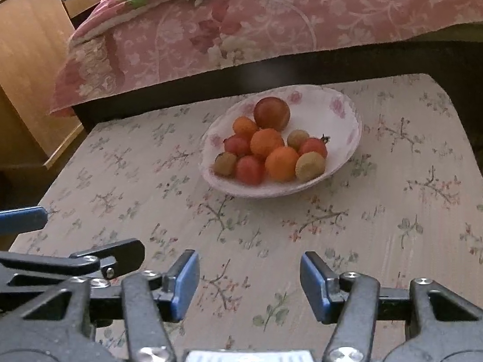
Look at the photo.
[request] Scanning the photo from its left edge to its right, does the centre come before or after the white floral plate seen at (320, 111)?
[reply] Before.
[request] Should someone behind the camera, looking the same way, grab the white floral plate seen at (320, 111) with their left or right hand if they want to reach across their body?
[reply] Left.
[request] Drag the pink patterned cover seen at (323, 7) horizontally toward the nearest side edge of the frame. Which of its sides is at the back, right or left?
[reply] Left.
